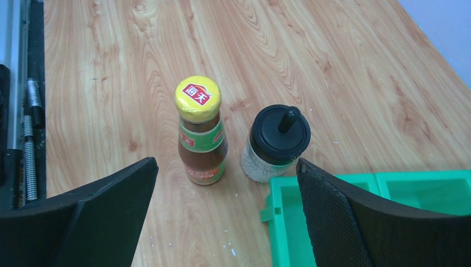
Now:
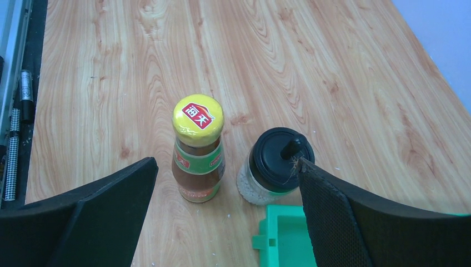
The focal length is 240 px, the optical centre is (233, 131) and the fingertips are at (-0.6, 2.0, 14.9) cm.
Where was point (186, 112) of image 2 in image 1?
[187, 92]
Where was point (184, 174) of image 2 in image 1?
[190, 154]
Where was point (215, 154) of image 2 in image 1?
[216, 131]
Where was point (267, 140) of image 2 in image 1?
[264, 118]
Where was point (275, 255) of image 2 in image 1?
[282, 222]
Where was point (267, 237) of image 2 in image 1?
[273, 206]
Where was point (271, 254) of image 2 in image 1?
[277, 222]
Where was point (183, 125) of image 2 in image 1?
[185, 104]
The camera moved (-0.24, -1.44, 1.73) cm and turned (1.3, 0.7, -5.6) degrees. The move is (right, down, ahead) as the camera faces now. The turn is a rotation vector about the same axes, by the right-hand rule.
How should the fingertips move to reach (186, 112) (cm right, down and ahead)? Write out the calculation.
Same point in image 1: (187, 92)
Lens distortion: small
Corrected for the turn = (187, 92) rotated by (-1.3, -0.7, 5.6) degrees = (188, 93)
Shift in y = 93 - 112 = -19 px
Pixels from centre = 93 - 131 = -38 px
Depth = (focal length * move down - pixels from centre * move ahead) / shift = (240 * (-1.44) - (-38) * 1.73) / (-19) = (-345.6 - (-65.74)) / (-19) = -279.86 / (-19) = 14.7 cm
Right of the camera = (x - centre x) * depth / focal length = (186 - 233) * 14.7 / 240 = -2.9 cm
Down from the camera = (y - centre y) * depth / focal length = (112 - 131) * 14.7 / 240 = -1.2 cm
Offset = (right, down, depth) - fingertips = (-2.9, -1.2, 14.7) - (-0.6, 2.0, 14.9) = (-2.3, -3.2, -0.2) cm
Between the fingers? no
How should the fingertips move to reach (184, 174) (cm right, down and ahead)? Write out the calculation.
Same point in image 1: (190, 154)
Lens distortion: small
Corrected for the turn = (190, 154) rotated by (-1.3, -0.7, 5.6) degrees = (185, 155)
Shift in y = 155 - 174 = -19 px
Pixels from centre = 155 - 131 = 24 px
Depth = (focal length * move down - pixels from centre * move ahead) / shift = (240 * (-1.44) - 24 * 1.73) / (-19) = (-345.6 - 41.52) / (-19) = -387.12 / (-19) = 20.4 cm
Right of the camera = (x - centre x) * depth / focal length = (184 - 233) * 20.4 / 240 = -4.2 cm
Down from the camera = (y - centre y) * depth / focal length = (174 - 131) * 20.4 / 240 = 3.7 cm
Offset = (right, down, depth) - fingertips = (-4.2, 3.7, 20.4) - (-0.6, 2.0, 14.9) = (-3.6, 1.7, 5.5) cm
Between the fingers? no
